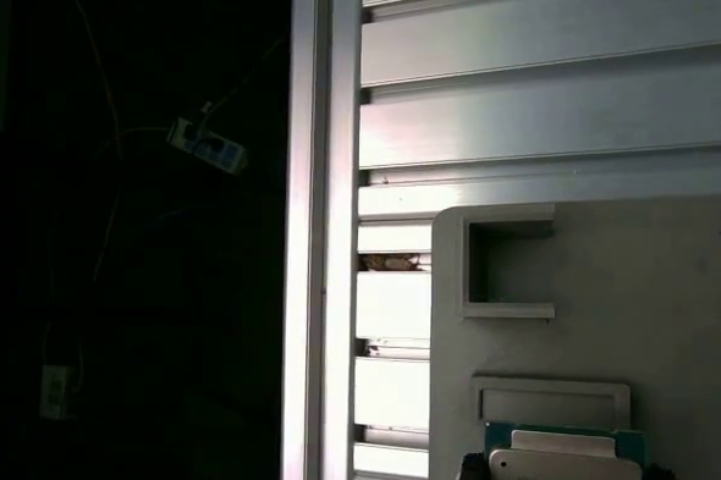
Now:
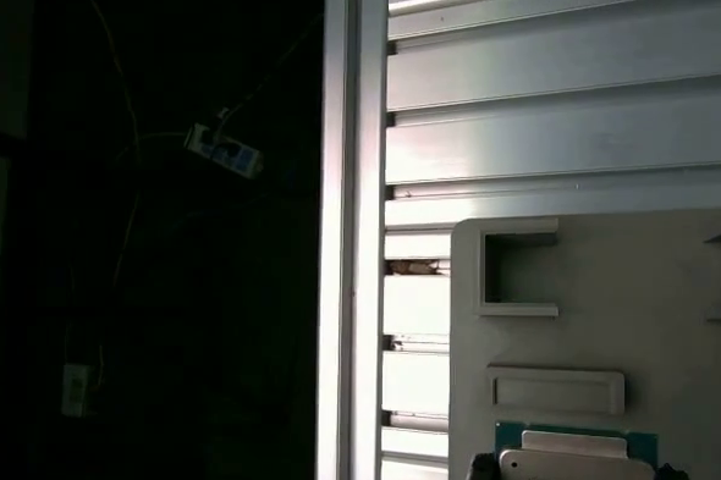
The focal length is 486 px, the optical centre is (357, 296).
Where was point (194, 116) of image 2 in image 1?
[178, 110]
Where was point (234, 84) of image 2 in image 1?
[218, 78]
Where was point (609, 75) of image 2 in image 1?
[612, 43]
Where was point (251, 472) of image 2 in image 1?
[235, 476]
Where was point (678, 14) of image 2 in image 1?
out of view
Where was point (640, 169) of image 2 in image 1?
[648, 150]
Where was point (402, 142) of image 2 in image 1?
[378, 121]
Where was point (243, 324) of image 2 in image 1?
[227, 324]
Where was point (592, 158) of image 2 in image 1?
[592, 138]
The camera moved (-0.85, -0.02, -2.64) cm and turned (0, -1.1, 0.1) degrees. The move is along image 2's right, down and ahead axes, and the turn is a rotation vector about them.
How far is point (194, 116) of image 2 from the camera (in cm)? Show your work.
Same point in image 1: (178, 110)
Lens distortion: small
Corrected for the turn = (178, 110) rotated by (0, 1.1, -0.1) degrees = (188, 112)
Shift in x = 188 − 194 = -6 px, too small to triangulate
Estimated depth ≈ 122.2 cm
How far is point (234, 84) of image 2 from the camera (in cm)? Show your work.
Same point in image 1: (218, 78)
Lens distortion: small
Corrected for the turn = (218, 78) rotated by (0, 1.1, -0.1) degrees = (228, 79)
Shift in x = 228 − 234 = -6 px, too small to triangulate
Estimated depth ≈ 119.2 cm
